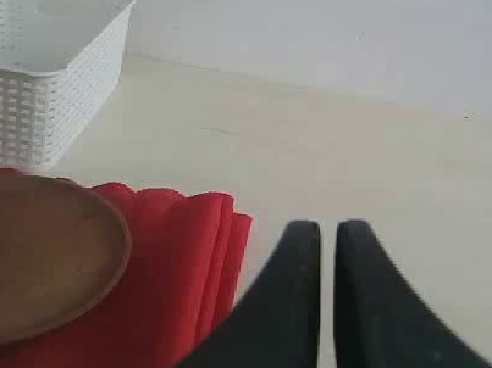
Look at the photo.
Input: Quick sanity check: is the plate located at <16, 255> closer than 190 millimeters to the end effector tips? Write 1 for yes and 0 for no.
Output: 0
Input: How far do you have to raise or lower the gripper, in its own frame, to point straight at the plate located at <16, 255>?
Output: 146 millimeters down
